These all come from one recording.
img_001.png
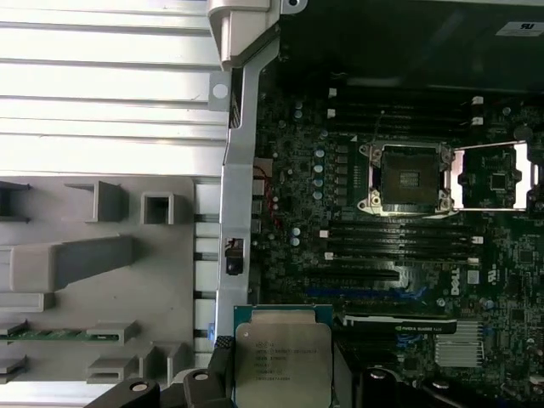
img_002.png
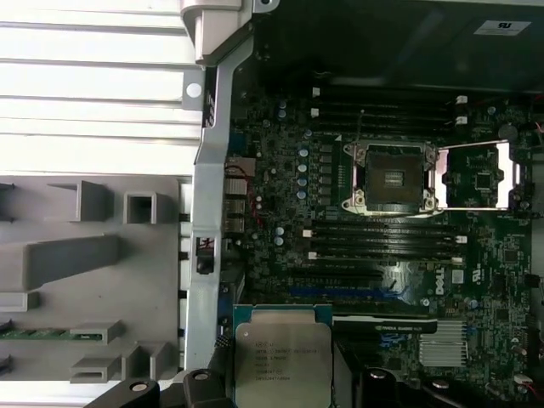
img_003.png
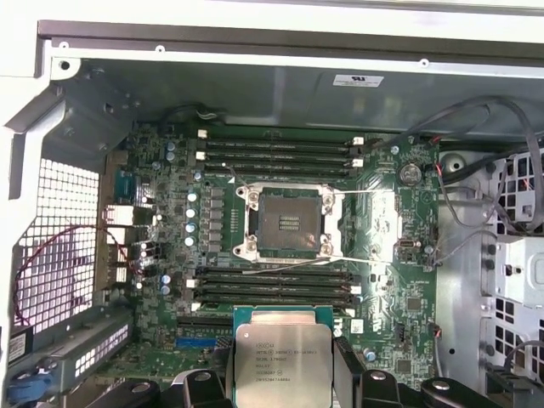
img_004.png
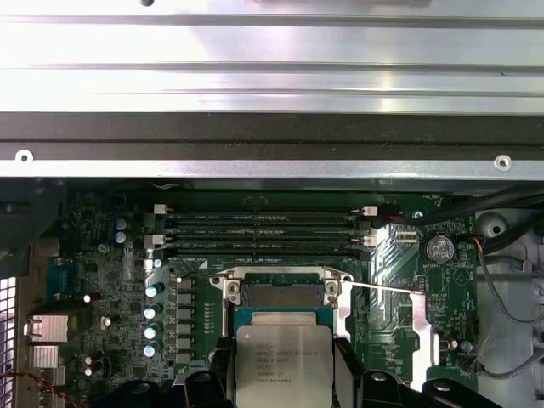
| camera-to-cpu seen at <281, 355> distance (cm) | 14.2 |
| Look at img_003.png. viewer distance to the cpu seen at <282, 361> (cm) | 14.2 |
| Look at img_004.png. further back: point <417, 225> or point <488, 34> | point <488, 34> |
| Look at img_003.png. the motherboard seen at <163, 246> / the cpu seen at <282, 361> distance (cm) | 20.6 |
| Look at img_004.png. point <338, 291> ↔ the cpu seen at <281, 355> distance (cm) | 10.1 |
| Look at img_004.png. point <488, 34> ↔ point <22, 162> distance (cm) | 32.9 |
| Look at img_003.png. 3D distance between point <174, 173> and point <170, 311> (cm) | 13.0 |
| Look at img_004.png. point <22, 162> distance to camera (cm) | 9.5 |
